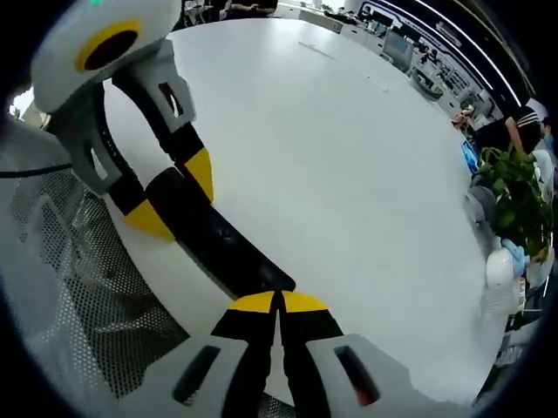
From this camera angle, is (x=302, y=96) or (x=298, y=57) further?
(x=298, y=57)

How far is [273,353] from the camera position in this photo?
11.5 cm

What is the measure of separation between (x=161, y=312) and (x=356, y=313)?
16.9cm

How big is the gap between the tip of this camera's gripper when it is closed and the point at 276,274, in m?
0.014

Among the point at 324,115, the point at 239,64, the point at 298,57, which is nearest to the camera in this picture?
the point at 324,115

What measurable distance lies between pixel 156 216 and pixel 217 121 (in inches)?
5.37

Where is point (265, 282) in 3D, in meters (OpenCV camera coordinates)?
(-0.009, 0.055, 0.129)

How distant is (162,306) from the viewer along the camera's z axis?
0.369 ft

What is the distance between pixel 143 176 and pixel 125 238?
66 millimetres

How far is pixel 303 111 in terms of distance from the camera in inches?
8.87

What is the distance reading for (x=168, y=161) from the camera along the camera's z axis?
0.161 m

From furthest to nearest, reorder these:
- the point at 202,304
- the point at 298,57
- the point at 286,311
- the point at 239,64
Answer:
the point at 298,57, the point at 239,64, the point at 202,304, the point at 286,311

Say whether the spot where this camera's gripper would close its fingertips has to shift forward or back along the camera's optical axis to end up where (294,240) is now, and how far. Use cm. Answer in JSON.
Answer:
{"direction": "forward", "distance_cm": 2.8}

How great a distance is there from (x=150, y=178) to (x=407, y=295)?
30.4cm

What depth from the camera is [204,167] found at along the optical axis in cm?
12.9

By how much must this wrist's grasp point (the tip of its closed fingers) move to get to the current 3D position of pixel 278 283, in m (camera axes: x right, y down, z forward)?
(-0.011, 0.001, 0.003)

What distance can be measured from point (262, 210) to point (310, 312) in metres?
0.101

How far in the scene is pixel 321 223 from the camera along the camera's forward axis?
0.167 metres

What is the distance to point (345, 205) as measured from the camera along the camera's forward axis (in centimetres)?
17.9

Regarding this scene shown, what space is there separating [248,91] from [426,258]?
34.0 cm

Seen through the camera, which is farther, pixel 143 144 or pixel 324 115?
pixel 324 115

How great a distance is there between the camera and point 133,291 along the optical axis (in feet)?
0.354

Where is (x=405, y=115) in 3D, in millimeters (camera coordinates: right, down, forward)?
(304, -223, 315)

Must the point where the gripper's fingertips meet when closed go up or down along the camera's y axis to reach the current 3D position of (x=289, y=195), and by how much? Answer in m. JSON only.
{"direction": "up", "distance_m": 0.068}

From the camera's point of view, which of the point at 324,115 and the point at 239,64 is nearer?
the point at 324,115

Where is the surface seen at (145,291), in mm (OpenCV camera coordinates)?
(-110, 69, 112)

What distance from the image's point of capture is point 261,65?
268 mm
